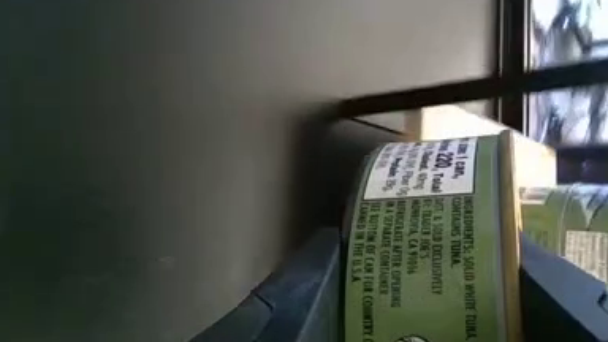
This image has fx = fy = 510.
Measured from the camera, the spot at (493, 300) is 7.9 centimeters away.
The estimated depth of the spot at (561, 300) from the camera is 6.9 centimeters.
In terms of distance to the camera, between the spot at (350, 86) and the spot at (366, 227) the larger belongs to the spot at (350, 86).
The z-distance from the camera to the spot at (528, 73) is 19.6 centimeters.
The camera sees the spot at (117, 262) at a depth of 17.7 centimeters.
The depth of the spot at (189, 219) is 19.6 centimeters.
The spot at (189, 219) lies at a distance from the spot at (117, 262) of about 2.9 centimeters.
